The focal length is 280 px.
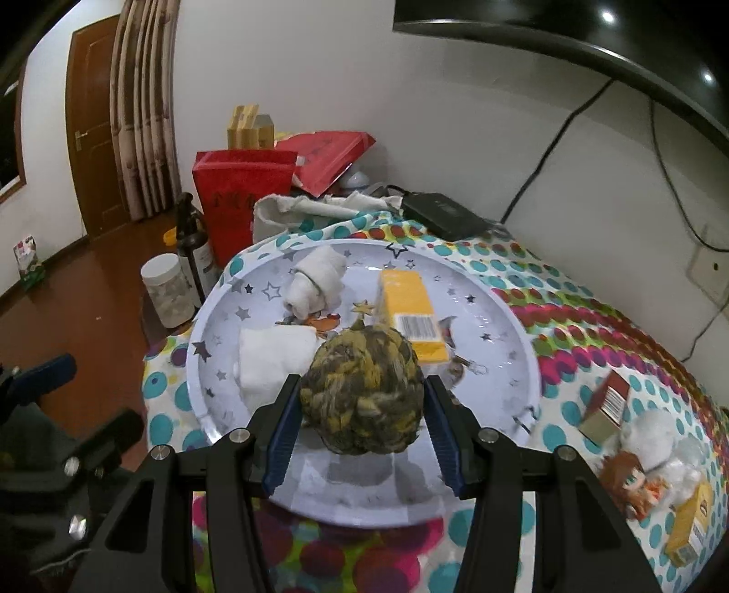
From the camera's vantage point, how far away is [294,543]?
0.344 ft

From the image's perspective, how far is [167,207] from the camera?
76.16 inches

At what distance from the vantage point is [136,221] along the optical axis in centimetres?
180.7

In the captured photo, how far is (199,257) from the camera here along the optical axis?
14.67 inches

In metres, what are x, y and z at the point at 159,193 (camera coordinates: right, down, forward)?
(-1.765, -1.004, 1.792)

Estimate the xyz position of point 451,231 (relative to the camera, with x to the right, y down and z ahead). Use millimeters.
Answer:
(119, -105, 355)

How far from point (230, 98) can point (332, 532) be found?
1.28 m

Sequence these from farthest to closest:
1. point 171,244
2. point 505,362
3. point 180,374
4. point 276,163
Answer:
point 171,244 → point 276,163 → point 505,362 → point 180,374

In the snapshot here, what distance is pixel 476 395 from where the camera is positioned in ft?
0.61

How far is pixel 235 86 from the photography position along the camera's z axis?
28.66 inches

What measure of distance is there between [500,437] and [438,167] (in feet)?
1.53

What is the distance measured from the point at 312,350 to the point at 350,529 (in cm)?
10.3

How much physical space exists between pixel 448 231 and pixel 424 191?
0.533 ft

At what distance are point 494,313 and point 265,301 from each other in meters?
0.20

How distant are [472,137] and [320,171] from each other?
263 mm

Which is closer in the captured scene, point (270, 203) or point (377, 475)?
point (377, 475)

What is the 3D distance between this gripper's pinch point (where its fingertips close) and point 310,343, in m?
0.04

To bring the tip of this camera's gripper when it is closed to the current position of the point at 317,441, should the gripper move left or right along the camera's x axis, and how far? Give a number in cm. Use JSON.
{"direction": "left", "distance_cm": 2.8}

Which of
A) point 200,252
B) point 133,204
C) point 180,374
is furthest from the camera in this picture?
point 133,204

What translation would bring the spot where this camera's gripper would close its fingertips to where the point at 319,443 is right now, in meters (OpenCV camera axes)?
(-0.027, 0.042, 0.023)

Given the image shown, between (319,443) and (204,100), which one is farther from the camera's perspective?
(204,100)

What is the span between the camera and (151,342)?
0.37 m

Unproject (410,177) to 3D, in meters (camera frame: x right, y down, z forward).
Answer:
(0.088, -0.247, 0.479)

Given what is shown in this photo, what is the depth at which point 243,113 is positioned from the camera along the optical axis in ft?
1.17

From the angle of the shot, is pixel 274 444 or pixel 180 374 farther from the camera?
pixel 180 374

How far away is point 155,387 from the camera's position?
6.34 inches

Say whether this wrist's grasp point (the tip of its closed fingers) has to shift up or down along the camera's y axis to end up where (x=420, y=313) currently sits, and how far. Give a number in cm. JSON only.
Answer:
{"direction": "up", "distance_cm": 3.4}
